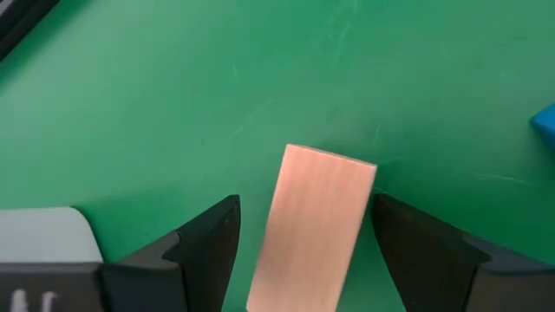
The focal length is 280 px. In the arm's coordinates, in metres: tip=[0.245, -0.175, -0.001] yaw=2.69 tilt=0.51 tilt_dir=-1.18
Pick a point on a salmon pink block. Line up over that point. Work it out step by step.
Salmon pink block: at (316, 226)
Spot straight below the gripper: (305, 207)
Gap right in the picture ≈ 0.010 m
Gap up in the picture ≈ -0.002 m
Picture right, in the arm's axes = (cos(yaw), sin(yaw)) = (cos(2.69), sin(2.69)) = (-0.900, 0.436)
Picture up, in the arm's axes = (-sin(yaw), cos(yaw)) = (-0.436, -0.900)
Move = gap right × picture right + gap up × picture up = 0.010 × (-0.900, 0.436) + (-0.002) × (-0.436, -0.900) = (-0.008, 0.006) m
New position = tip + move = (0.245, -0.175) + (-0.008, 0.006) = (0.237, -0.169) m
Distance to move = √((-0.008)² + 0.006²) = 0.010 m
Lined up before moving (within 0.02 m)? 0.010 < 0.02, so yes
